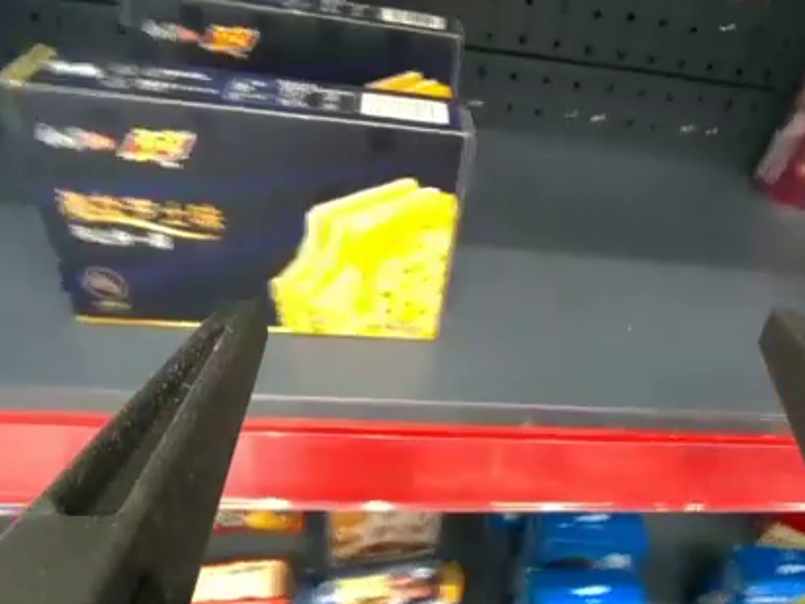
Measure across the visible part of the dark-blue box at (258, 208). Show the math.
Actual size ≈ 16.0 cm
Endpoints: (29, 179), (453, 234)
Apparent size = √((453 - 29)² + (234 - 179)²) = 428 px
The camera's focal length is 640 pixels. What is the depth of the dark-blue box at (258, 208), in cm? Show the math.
Depth = focal length · actual size / apparent size = 640 · 16.0 / 428 = 23.9 cm
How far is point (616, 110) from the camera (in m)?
0.493
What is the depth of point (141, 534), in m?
0.077
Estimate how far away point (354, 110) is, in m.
0.237
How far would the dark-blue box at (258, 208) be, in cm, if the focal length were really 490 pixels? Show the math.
Depth = focal length · actual size / apparent size = 490 · 16.0 / 428 = 18.3 cm
